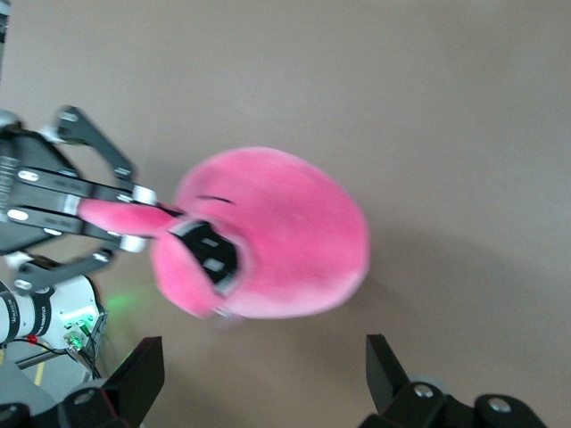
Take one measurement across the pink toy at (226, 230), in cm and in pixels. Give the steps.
Real span ≈ 13.2 cm
Edge pixels: (203, 163), (257, 318)
Apparent span = √((257 − 203)² + (318 − 163)²) = 164 px
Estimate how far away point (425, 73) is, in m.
0.534
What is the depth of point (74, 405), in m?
0.100
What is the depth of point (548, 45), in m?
0.461
